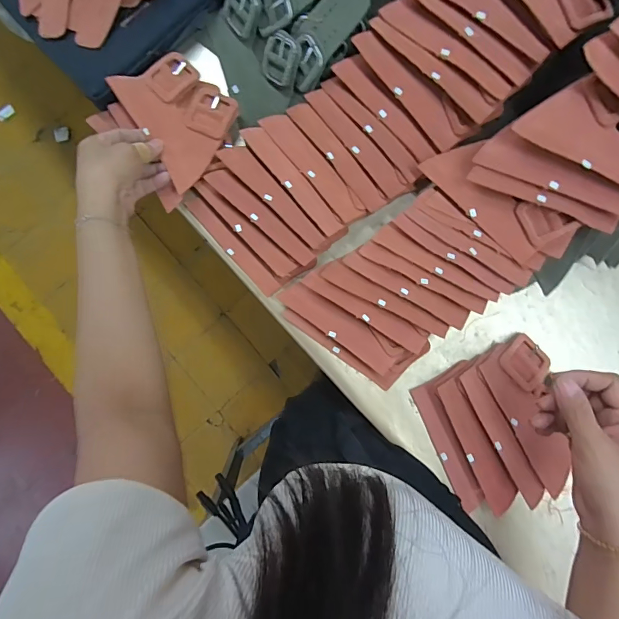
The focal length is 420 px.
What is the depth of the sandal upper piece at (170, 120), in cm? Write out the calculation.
Edge pixels: (110, 77), (185, 192)
Physical span ≈ 15.1 cm
Apparent span = √((185 - 110)² + (192 - 77)²) = 137 px
Depth = focal length · physical span / apparent span = 420 · 15.1 / 137 = 46.3 cm
